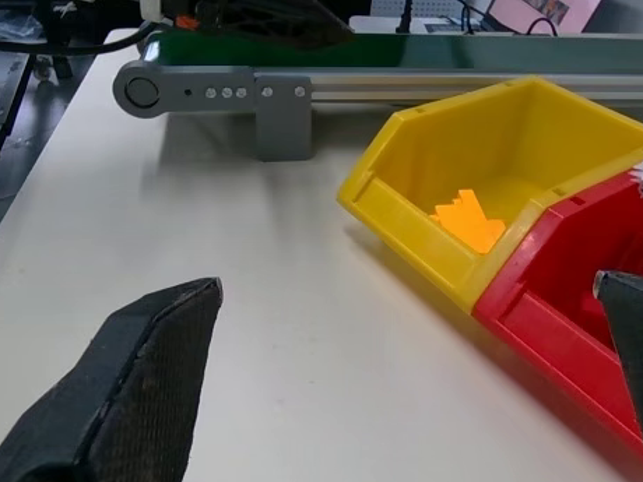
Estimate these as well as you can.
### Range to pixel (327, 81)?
15.5 in

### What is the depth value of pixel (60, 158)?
16.7 in

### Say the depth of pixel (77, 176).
15.9 in

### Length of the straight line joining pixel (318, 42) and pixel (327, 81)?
3.3 in

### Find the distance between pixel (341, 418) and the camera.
9.8 in

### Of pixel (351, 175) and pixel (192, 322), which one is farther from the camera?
pixel (351, 175)

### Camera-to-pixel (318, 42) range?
12.3 in

